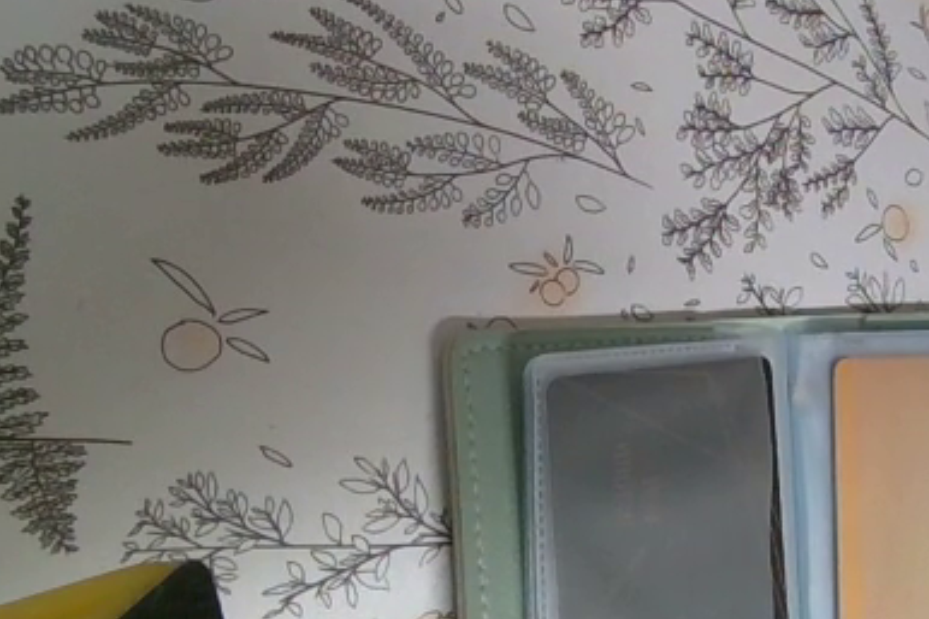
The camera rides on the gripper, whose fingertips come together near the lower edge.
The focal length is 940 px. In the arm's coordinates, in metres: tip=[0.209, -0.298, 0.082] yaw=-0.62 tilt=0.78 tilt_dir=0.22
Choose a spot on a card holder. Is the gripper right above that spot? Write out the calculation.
Card holder: pixel (484, 593)
Where the gripper would land: (348, 512)
Offset right in the image: about 0.021 m
Offset up in the image: about -0.014 m
Image right, in the arm's axes = (cos(yaw), sin(yaw)) = (cos(-0.62), sin(-0.62)) = (0.814, -0.581)
Image up, in the arm's axes = (-sin(yaw), cos(yaw)) = (0.581, 0.814)
Move = offset right * image right + offset up * image up = 0.021 * (0.814, -0.581) + (-0.014) * (0.581, 0.814) = (0.009, -0.024) m
New position = tip + move = (0.209, -0.298) + (0.009, -0.024) = (0.218, -0.322) m
Distance to move = sqrt(0.009^2 + (-0.024)^2) = 0.026 m
Lined up (within 0.02 m)? 0.026 >= 0.02, so no
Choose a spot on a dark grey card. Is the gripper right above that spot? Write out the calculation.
Dark grey card: pixel (655, 593)
Where the gripper would land: (348, 512)
Offset right in the image: about 0.053 m
Offset up in the image: about -0.019 m
Image right, in the arm's axes = (cos(yaw), sin(yaw)) = (cos(-0.62), sin(-0.62)) = (0.814, -0.581)
Image up, in the arm's axes = (-sin(yaw), cos(yaw)) = (0.581, 0.814)
Move = offset right * image right + offset up * image up = 0.053 * (0.814, -0.581) + (-0.019) * (0.581, 0.814) = (0.032, -0.046) m
New position = tip + move = (0.209, -0.298) + (0.032, -0.046) = (0.241, -0.344) m
Distance to move = sqrt(0.032^2 + (-0.046)^2) = 0.056 m
Lined up (within 0.02 m)? 0.056 >= 0.02, so no
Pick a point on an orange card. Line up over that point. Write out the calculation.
Orange card: pixel (903, 572)
Where the gripper would land: (348, 512)
Offset right in the image: about 0.120 m
Offset up in the image: about -0.024 m
Image right, in the arm's axes = (cos(yaw), sin(yaw)) = (cos(-0.62), sin(-0.62)) = (0.814, -0.581)
Image up, in the arm's axes = (-sin(yaw), cos(yaw)) = (0.581, 0.814)
Move = offset right * image right + offset up * image up = 0.120 * (0.814, -0.581) + (-0.024) * (0.581, 0.814) = (0.084, -0.089) m
New position = tip + move = (0.209, -0.298) + (0.084, -0.089) = (0.293, -0.387) m
Distance to move = sqrt(0.084^2 + (-0.089)^2) = 0.122 m
Lined up to begin with (within 0.02 m)? 0.122 >= 0.02, so no
